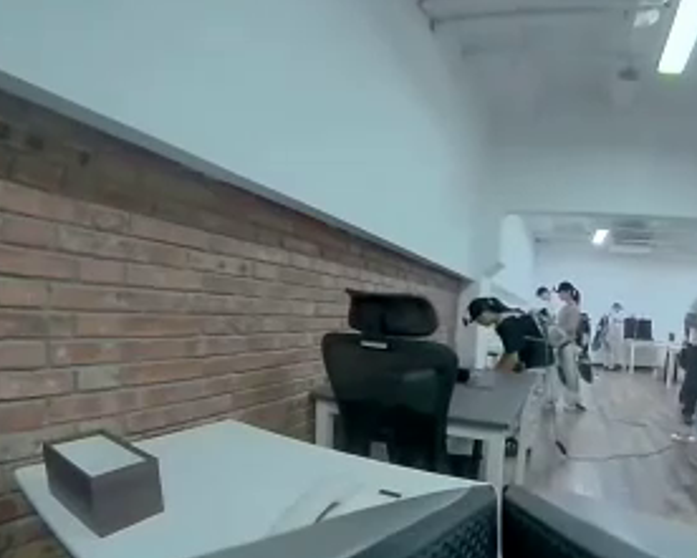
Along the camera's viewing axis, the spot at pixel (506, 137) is 130.5 inches out.
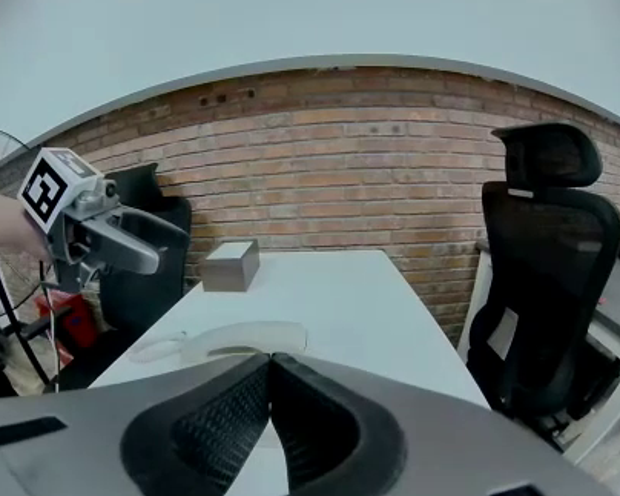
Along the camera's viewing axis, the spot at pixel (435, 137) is 32.9 inches out.
